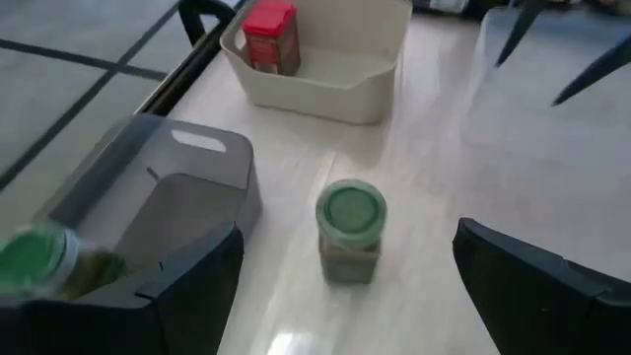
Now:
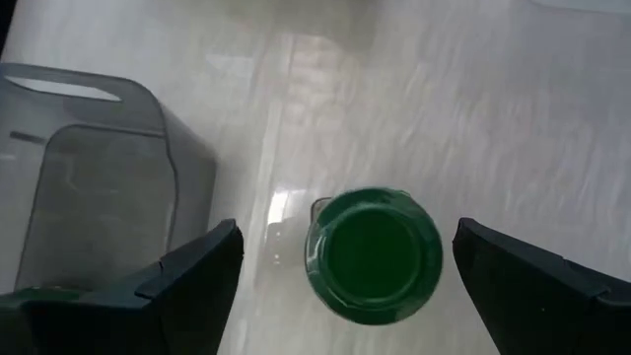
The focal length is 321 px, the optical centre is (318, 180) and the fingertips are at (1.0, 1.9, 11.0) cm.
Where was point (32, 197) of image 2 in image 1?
[133, 216]
